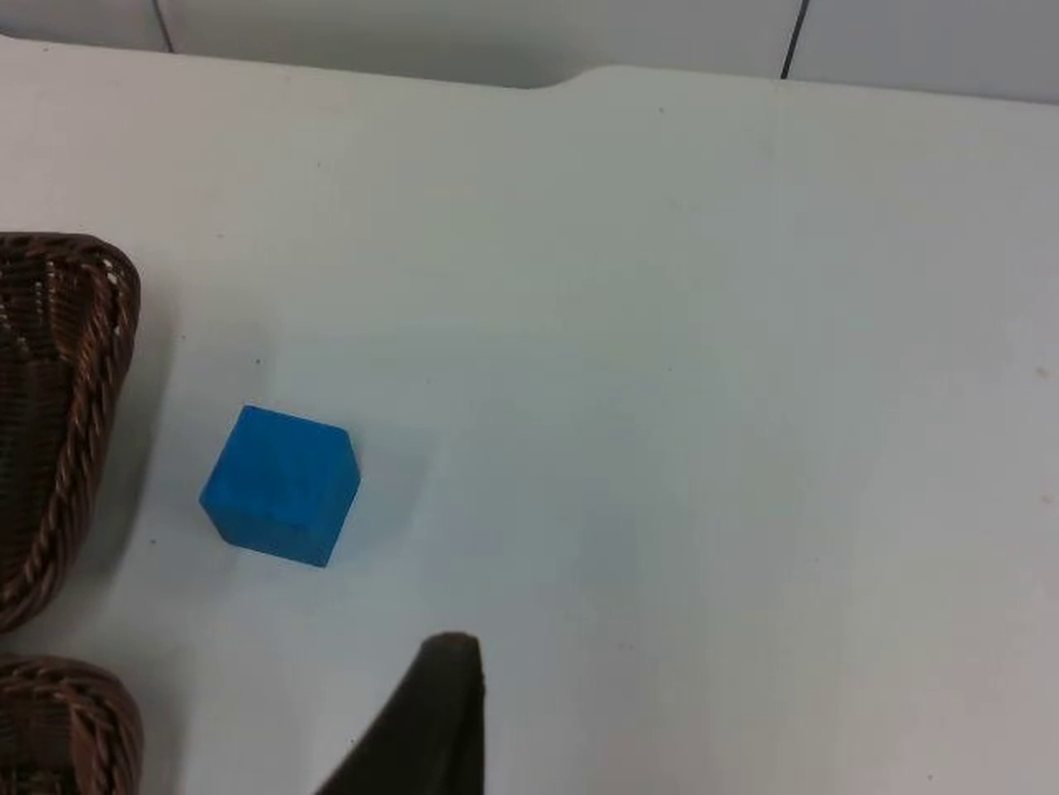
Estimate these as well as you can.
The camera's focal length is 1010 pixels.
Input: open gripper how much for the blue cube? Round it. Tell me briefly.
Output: 0.06m, roughly.
